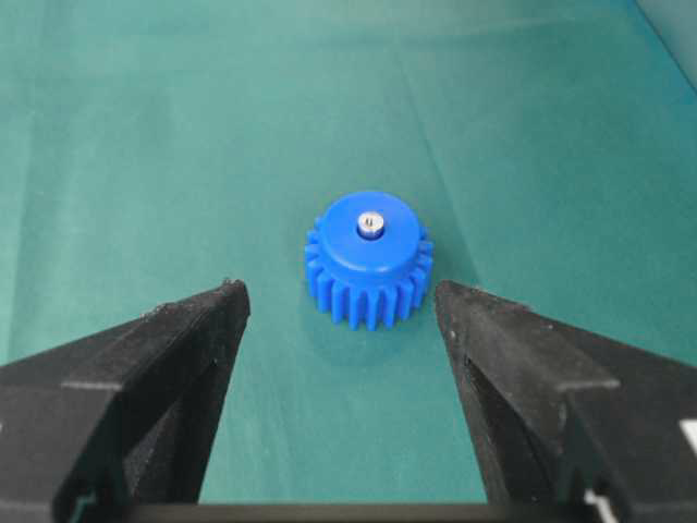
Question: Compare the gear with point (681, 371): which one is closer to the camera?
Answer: Point (681, 371)

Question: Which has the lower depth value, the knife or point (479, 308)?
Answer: I don't see the knife anywhere in the frame.

